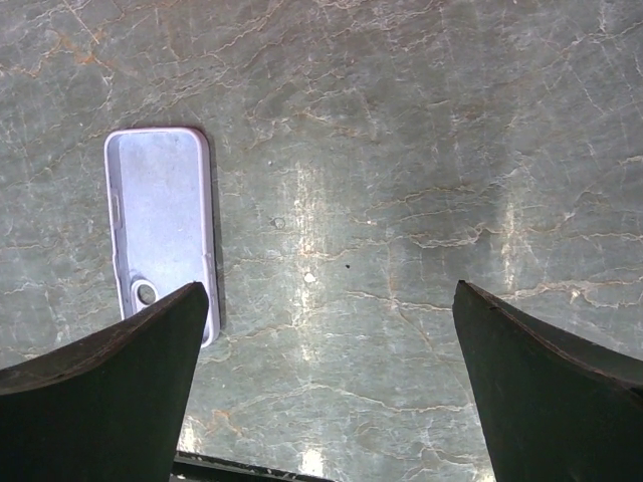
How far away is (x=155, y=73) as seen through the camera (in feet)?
0.953

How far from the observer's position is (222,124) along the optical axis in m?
0.283

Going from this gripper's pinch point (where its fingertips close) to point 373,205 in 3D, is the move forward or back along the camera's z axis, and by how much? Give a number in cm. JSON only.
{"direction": "forward", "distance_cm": 11.5}

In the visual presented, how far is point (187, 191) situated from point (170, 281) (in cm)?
6.8

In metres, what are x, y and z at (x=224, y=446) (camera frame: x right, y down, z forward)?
(-0.074, 0.157, 0.331)

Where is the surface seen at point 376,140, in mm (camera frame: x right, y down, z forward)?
(33, -60, 257)

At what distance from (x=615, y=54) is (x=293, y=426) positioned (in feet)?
0.984

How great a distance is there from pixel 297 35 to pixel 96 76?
149 mm

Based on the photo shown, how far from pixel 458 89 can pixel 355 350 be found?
172 mm

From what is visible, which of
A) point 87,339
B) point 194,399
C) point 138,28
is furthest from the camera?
point 194,399

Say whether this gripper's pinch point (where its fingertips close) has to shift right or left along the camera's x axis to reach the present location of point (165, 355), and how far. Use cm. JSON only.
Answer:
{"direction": "left", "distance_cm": 4.3}

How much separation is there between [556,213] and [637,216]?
40mm

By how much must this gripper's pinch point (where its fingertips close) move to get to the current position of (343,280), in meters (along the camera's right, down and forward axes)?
(0.011, 0.008, 0.129)

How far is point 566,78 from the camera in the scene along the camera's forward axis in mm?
223

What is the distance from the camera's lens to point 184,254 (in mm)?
307

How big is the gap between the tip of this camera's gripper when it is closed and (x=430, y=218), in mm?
127

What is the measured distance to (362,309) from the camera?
279 millimetres

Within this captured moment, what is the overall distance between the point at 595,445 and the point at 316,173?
22.1 centimetres

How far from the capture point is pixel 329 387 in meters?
0.296

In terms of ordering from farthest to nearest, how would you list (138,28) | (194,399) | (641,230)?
1. (194,399)
2. (138,28)
3. (641,230)

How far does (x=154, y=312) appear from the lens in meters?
0.112

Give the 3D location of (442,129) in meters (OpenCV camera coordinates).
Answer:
(0.069, -0.064, 0.245)

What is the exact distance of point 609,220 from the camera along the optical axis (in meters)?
0.228

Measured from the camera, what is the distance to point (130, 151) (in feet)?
1.002

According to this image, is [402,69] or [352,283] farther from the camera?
[352,283]

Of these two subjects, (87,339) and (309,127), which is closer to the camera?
(87,339)

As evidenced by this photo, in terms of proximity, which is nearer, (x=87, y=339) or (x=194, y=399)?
(x=87, y=339)
